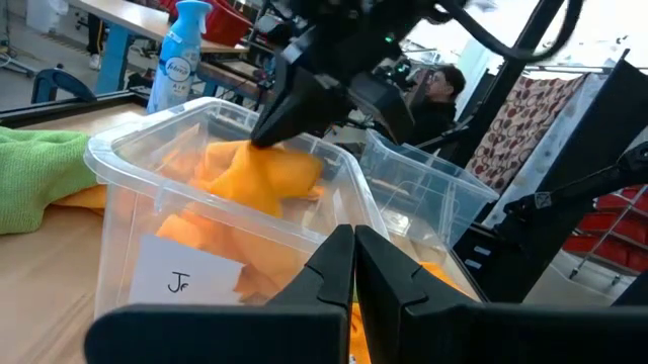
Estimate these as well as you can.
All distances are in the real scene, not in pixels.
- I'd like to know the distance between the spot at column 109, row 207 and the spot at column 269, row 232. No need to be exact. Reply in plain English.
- That's roughly 9 centimeters.
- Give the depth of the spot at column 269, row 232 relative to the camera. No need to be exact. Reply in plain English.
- Its depth is about 18 centimeters.
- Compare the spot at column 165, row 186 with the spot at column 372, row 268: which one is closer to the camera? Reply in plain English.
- The spot at column 372, row 268 is nearer the lens.
